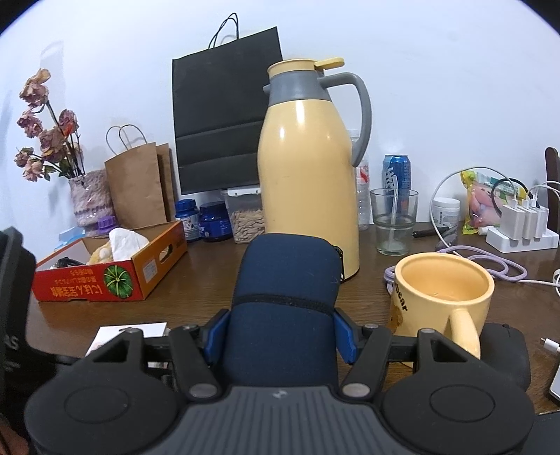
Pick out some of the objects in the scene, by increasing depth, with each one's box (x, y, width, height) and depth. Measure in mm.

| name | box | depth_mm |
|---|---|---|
| yellow mug | [388, 252, 107, 107] | 220 |
| yellow thermos jug | [258, 58, 114, 221] | 295 |
| red cardboard box | [32, 222, 155, 79] | 342 |
| clear drinking glass | [370, 188, 48, 68] | 389 |
| black paper bag | [172, 27, 110, 167] | 445 |
| blue drink can | [382, 155, 29, 35] | 499 |
| clear plastic container | [222, 186, 43, 58] | 524 |
| brown paper bag | [105, 143, 62, 86] | 562 |
| flower vase | [69, 169, 46, 68] | 563 |
| brown paper bag | [156, 144, 20, 78] | 574 |

